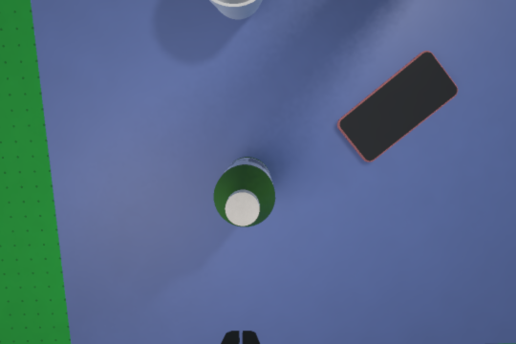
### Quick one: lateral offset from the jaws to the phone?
My estimate is 19.9cm right.

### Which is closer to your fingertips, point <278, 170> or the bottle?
It's the bottle that's closer.

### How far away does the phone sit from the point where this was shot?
I'd estimate 43.3cm.

